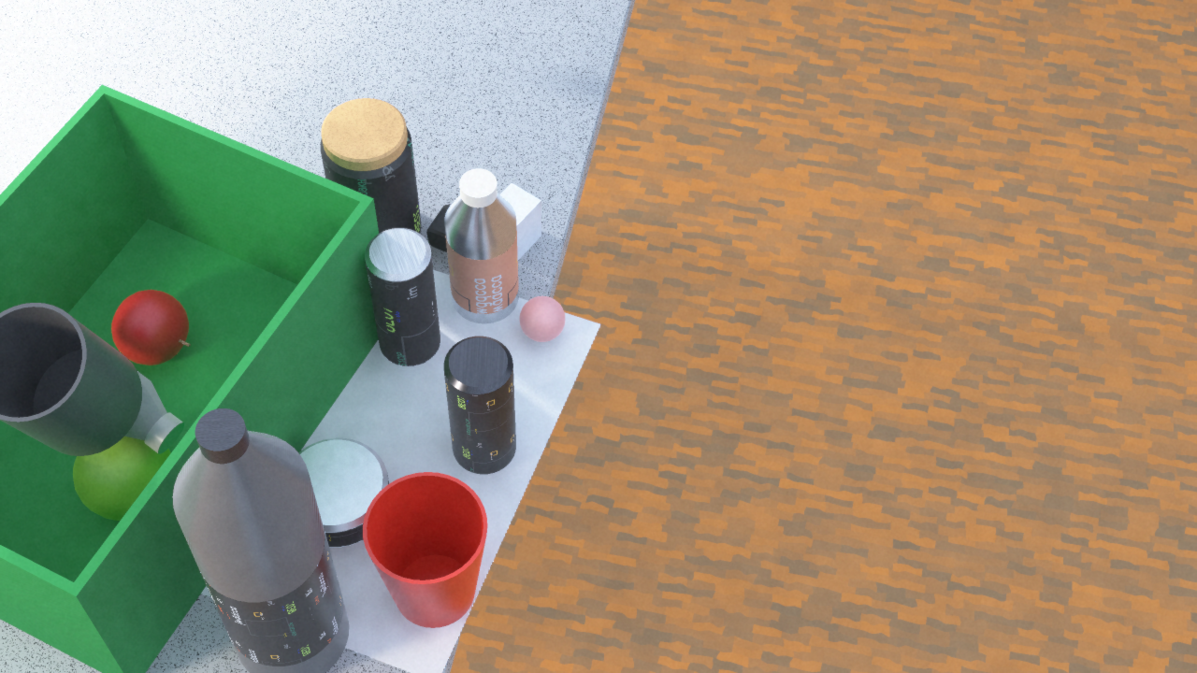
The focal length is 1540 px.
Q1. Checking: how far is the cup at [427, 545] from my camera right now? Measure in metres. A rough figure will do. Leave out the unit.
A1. 1.2

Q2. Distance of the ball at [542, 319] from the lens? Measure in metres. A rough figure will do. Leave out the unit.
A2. 1.3

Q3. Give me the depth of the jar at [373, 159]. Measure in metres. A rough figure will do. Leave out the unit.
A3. 1.3

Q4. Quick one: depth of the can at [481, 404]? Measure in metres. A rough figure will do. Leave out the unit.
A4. 1.2

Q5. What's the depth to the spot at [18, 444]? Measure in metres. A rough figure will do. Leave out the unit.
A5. 1.3

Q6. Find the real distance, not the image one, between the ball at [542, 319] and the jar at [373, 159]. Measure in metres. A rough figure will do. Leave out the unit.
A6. 0.2

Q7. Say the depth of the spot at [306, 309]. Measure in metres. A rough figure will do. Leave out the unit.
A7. 1.2

